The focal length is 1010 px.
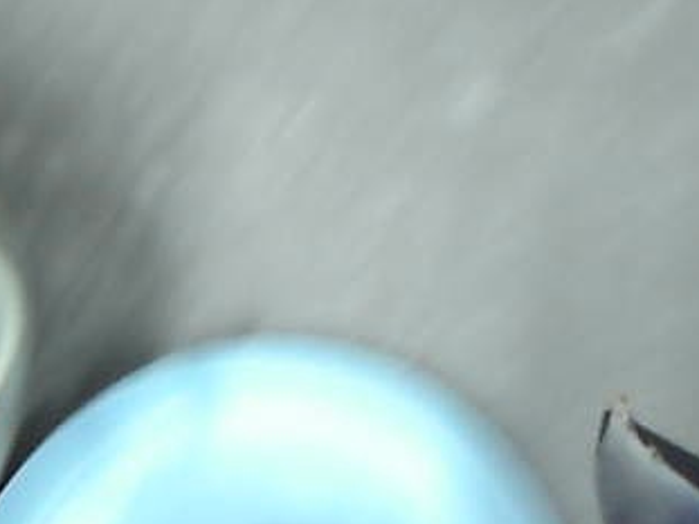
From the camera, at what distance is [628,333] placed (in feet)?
1.29

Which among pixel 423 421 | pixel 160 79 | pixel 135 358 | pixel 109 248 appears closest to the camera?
pixel 423 421

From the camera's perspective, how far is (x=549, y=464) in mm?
369

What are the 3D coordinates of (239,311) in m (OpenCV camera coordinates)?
(-0.044, 0.020, 0.399)

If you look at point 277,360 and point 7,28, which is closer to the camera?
point 277,360

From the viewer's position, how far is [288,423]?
14.48 inches

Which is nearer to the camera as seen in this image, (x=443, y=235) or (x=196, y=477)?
(x=196, y=477)

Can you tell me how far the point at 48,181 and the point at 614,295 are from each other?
24.0 cm

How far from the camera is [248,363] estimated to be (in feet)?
1.19

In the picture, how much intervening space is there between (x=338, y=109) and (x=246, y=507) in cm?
18.3

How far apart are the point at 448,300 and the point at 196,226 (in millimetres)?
108

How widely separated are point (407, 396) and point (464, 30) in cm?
19.6

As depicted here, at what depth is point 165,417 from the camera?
0.36m

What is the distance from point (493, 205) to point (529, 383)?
0.08 metres

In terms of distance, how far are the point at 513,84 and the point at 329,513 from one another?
21.0cm

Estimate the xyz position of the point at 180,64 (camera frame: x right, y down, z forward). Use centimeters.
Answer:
(-7.8, -9.2, 46.4)

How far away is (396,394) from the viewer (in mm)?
358

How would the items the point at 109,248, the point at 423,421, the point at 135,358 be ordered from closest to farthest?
the point at 423,421 < the point at 135,358 < the point at 109,248

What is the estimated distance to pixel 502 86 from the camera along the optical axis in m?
0.46

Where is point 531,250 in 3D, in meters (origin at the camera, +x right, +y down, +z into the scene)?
(0.073, -0.005, 0.412)

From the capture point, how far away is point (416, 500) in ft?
1.17

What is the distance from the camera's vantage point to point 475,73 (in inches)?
18.07

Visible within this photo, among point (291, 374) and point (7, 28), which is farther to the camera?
point (7, 28)
